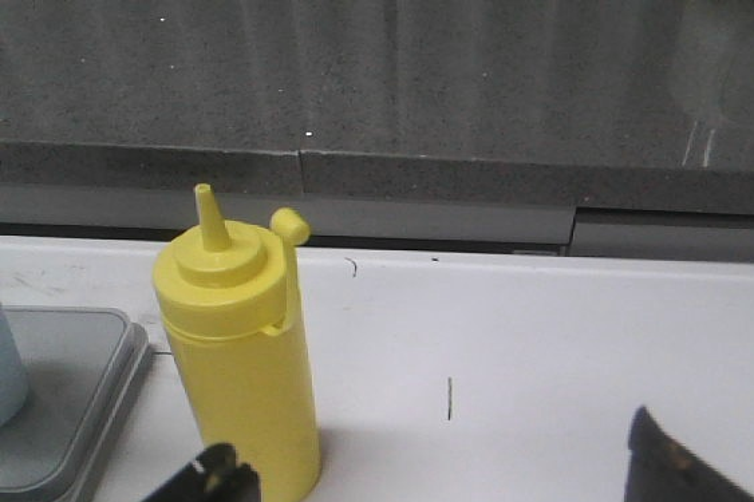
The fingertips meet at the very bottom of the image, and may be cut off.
Would the gripper have to move left or right to meet the scale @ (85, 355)? Reply in plain English.

From what I can see, left.

Robot, how far forward along the gripper's axis is the scale from your fingertips? Reply in plain English.

283 mm ahead.

